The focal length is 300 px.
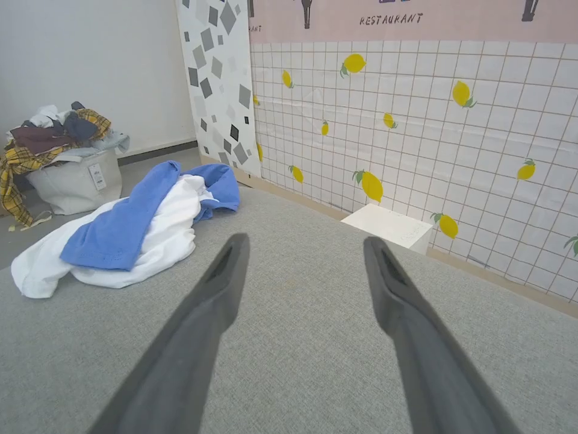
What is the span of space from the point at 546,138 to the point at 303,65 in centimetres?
71.4

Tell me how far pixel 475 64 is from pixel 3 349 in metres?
0.925

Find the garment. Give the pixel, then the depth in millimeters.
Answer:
[121,241], 356 millimeters

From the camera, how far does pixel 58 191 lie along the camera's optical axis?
1.307 m

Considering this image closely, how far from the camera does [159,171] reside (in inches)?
17.86

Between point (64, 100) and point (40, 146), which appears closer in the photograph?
point (40, 146)

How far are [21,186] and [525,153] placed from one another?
2.061 metres

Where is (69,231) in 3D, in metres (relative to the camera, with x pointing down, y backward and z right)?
(0.019, -0.388, -0.286)

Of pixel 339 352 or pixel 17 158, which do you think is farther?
pixel 17 158

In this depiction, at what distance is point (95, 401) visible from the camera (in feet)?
0.771

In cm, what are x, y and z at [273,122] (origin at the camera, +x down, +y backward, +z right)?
(-38.2, -120.0, -6.2)

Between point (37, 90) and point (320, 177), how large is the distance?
4.998 ft

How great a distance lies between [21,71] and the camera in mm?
1417

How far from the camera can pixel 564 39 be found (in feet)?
1.748

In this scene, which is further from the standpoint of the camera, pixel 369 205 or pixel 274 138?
pixel 274 138

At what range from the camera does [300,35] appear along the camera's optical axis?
0.952m

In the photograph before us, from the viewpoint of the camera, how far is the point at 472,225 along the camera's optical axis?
0.784m

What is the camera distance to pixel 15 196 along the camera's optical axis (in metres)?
1.248
